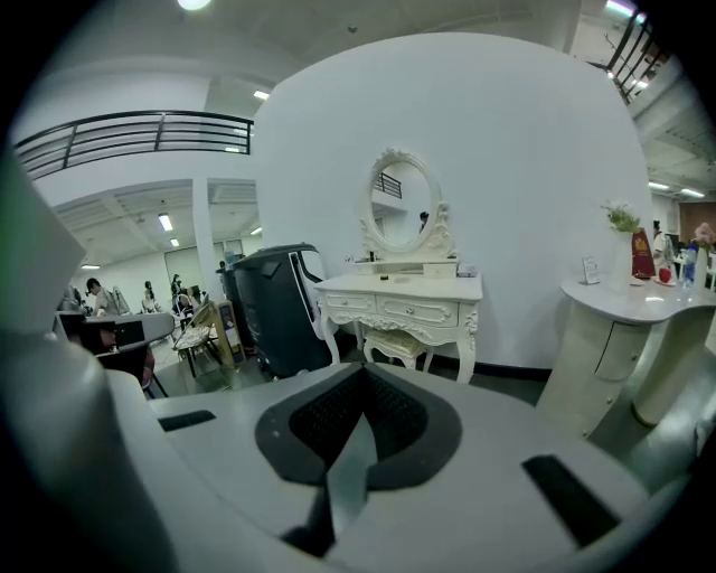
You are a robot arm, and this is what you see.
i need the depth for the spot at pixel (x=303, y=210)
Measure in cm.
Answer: About 162.7 centimetres
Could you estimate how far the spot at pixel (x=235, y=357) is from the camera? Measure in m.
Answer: About 1.464 metres
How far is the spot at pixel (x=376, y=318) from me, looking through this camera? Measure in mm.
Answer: About 891 millimetres
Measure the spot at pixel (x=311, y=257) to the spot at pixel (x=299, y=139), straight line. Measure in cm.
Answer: About 137.0 centimetres
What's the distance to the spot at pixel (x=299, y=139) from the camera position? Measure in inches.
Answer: About 56.6 inches
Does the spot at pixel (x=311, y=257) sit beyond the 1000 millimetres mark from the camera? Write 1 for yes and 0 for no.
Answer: 1
